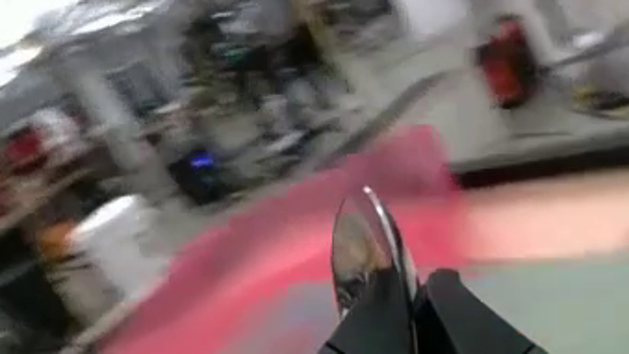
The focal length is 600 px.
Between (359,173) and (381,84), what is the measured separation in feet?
15.037

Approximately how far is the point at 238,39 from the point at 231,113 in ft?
1.946

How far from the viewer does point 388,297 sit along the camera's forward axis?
9.0 centimetres

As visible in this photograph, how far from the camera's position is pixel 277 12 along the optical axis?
4.911m

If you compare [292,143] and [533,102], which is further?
[292,143]

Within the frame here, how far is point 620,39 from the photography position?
2.877 m

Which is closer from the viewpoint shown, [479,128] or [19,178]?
[479,128]

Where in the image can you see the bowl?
(366, 254)

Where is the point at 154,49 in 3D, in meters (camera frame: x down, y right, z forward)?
(-1.010, -1.256, 4.890)

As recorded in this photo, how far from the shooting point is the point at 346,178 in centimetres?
52.7

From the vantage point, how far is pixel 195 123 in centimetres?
493.6

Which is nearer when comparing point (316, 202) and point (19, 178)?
point (316, 202)

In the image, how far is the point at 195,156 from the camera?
4936mm

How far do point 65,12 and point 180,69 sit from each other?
3.119 ft

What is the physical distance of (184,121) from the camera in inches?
194.18

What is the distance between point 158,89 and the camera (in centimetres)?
490.5

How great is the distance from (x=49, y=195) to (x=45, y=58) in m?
1.070

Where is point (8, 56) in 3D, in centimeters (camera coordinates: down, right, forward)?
(-91.5, -232.5, 475.5)
